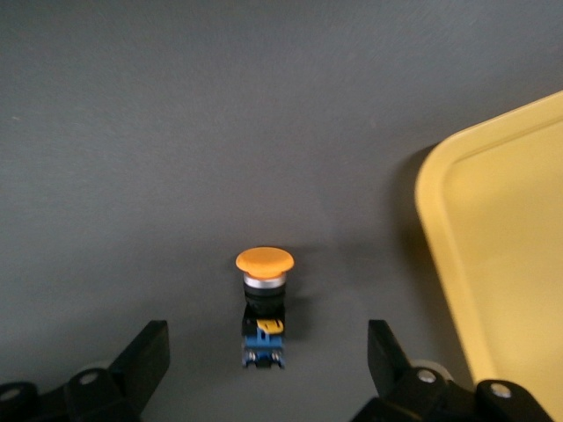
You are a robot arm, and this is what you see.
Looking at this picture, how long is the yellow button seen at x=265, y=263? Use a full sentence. The true length of the yellow button seen at x=265, y=263, not its pixel size, is 3.9 centimetres.
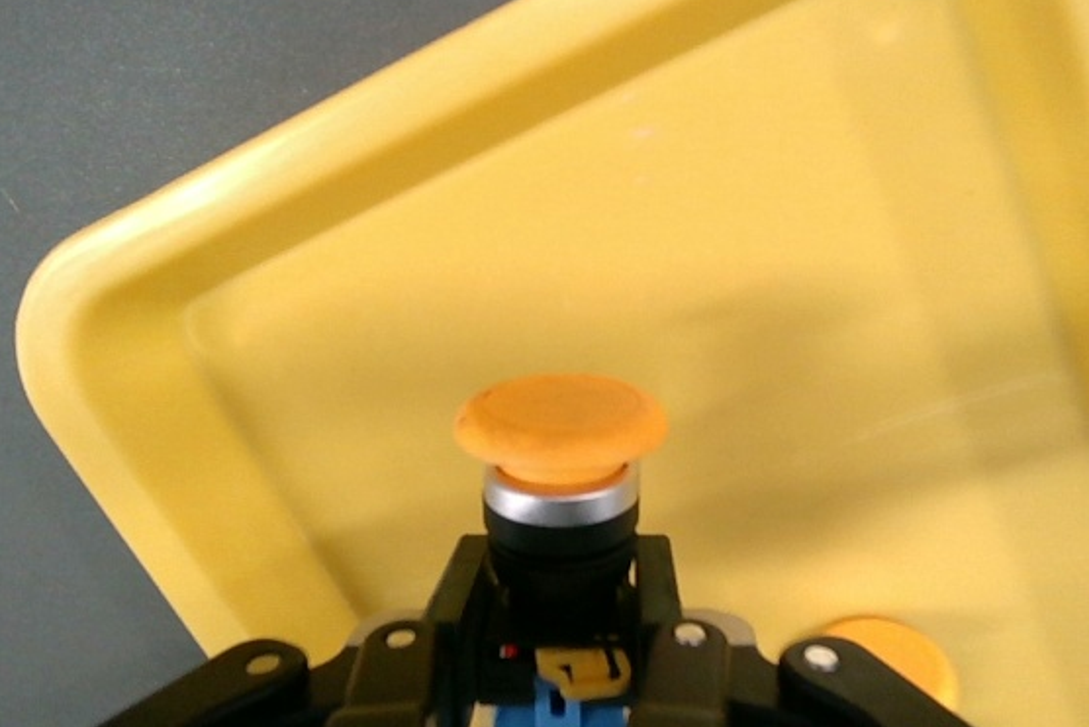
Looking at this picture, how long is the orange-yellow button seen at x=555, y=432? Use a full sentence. The true length of the orange-yellow button seen at x=555, y=432, not its pixel size, is 3.7 centimetres.
